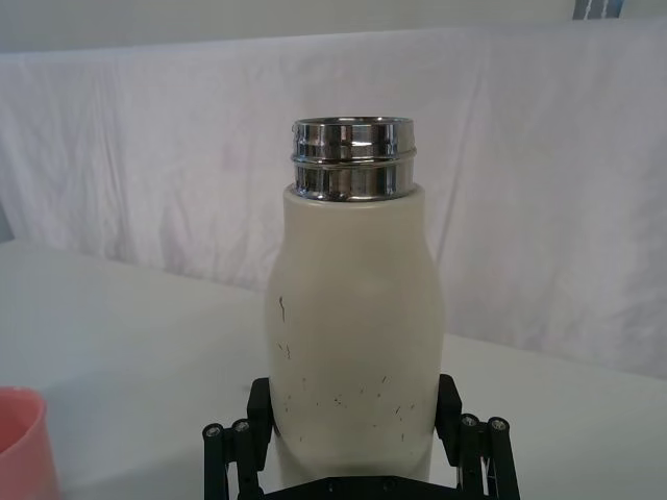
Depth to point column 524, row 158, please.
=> ~41.1 centimetres
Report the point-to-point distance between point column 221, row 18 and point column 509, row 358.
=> ~75.9 centimetres
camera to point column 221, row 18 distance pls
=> ~76.1 centimetres
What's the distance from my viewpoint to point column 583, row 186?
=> ~40.0 centimetres
